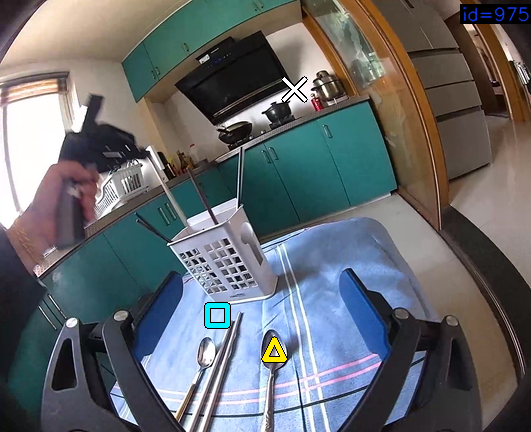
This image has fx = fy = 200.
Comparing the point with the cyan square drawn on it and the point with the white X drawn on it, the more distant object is the point with the white X drawn on it.
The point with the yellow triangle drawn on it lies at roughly 219 mm from the camera.
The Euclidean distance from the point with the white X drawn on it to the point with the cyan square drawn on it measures 1938 mm.
